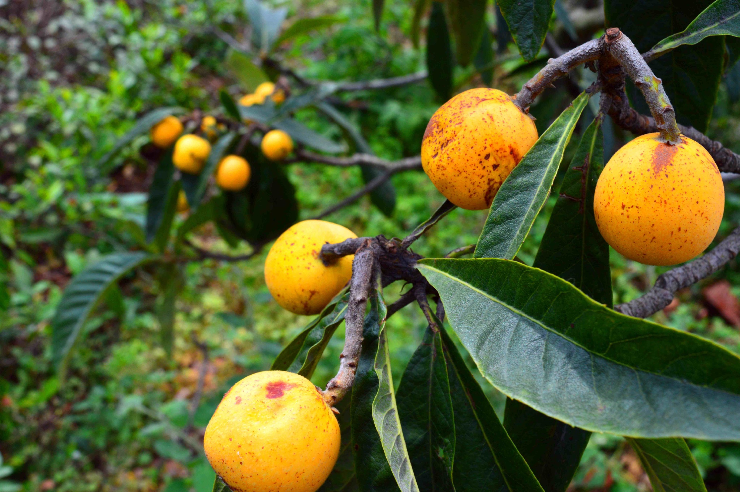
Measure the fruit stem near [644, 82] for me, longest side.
39 mm
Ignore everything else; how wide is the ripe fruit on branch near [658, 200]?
39 mm
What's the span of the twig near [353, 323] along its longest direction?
53 mm
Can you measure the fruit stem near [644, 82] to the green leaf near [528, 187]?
44 mm
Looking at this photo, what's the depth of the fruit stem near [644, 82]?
192 mm
